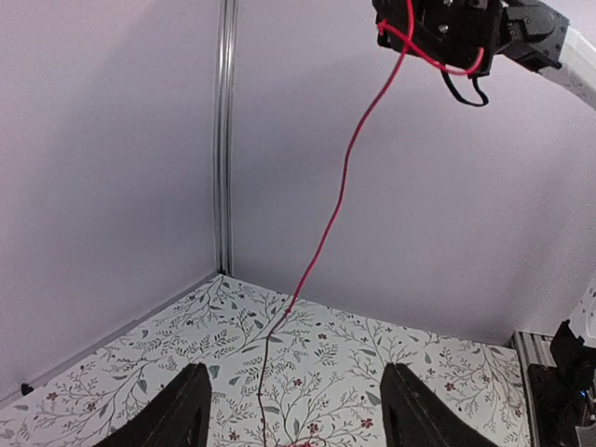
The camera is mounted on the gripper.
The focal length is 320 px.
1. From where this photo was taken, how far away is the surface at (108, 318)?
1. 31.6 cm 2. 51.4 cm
2
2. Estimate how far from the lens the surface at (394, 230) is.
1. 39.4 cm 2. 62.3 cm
2
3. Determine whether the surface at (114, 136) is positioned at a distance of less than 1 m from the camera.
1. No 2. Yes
2
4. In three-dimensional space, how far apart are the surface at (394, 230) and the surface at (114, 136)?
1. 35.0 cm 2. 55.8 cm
2
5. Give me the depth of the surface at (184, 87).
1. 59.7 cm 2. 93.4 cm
1
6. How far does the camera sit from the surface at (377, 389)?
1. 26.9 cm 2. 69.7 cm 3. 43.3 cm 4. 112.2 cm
3
